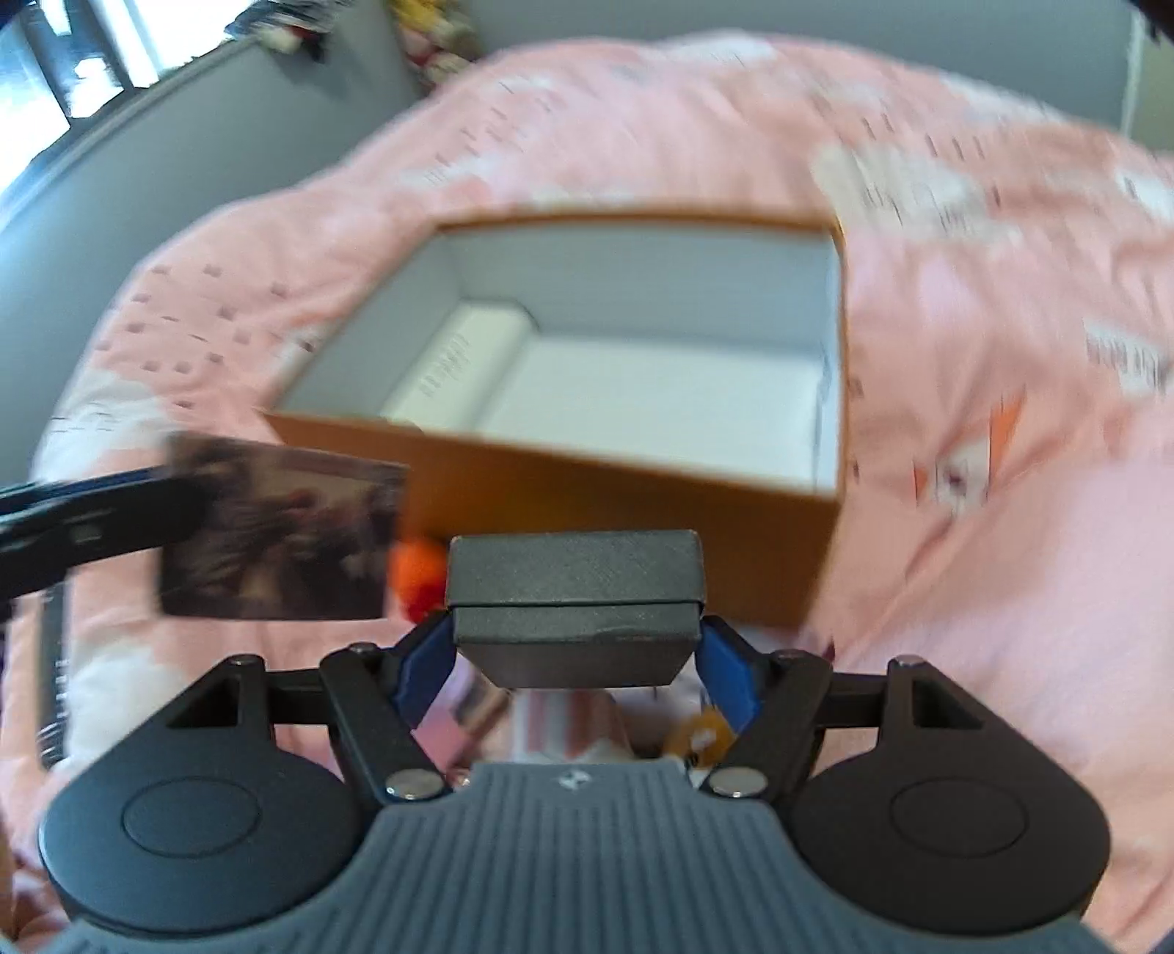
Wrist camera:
| more distant of the orange box at 624,500 / the dark grey box at 573,580 | The orange box. |
| the dark grey box at 573,580 width, estimated | 63 mm. |
| the orange ball at 419,566 depth estimate | 298 mm. |
